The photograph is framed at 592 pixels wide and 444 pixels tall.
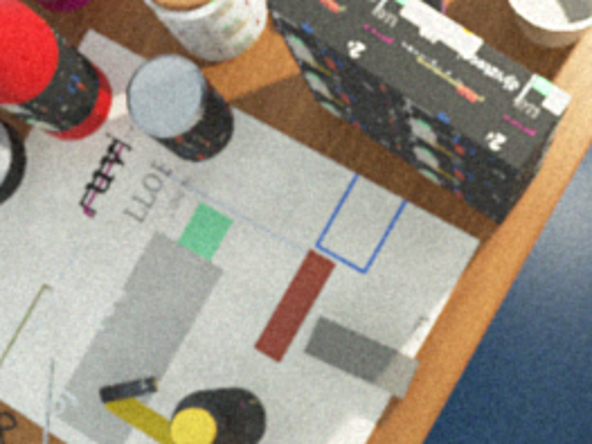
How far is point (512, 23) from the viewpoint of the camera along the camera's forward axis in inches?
39.13

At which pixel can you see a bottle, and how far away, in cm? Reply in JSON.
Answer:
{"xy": [217, 424], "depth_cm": 84.2}

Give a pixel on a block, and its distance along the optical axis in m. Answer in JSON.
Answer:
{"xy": [361, 357], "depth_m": 0.949}

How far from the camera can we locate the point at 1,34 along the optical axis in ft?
2.674

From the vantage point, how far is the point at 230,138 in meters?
1.008

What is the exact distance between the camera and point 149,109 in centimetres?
90.0
